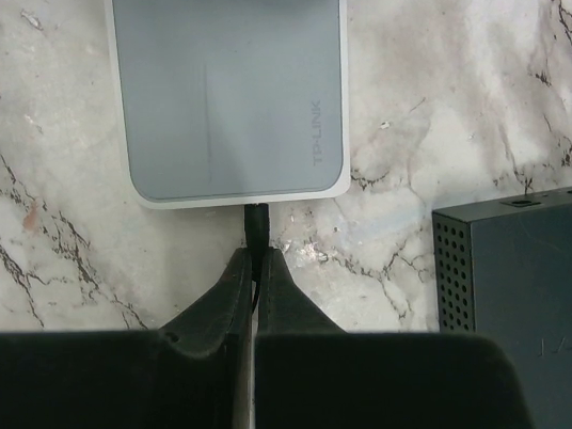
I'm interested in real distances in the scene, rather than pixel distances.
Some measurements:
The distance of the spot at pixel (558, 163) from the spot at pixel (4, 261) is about 21 centimetres.
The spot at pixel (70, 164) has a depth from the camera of 14 centimetres.
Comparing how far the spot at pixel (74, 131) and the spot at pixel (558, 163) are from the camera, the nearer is the spot at pixel (74, 131).
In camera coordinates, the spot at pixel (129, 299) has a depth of 15 centimetres.
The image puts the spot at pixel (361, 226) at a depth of 16 centimetres.
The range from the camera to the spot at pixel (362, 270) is 16 centimetres.
